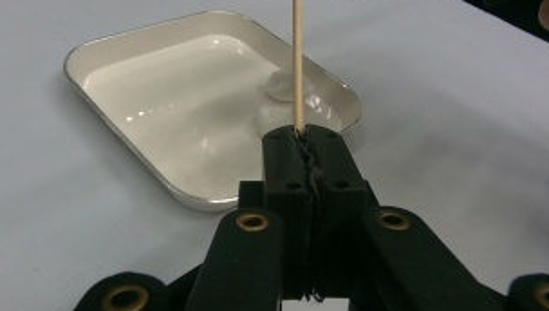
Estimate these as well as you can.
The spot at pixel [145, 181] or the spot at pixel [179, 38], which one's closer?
the spot at pixel [145, 181]

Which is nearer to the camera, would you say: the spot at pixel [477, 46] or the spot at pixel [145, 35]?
the spot at pixel [145, 35]

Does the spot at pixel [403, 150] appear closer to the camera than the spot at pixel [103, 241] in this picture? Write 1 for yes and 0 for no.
0

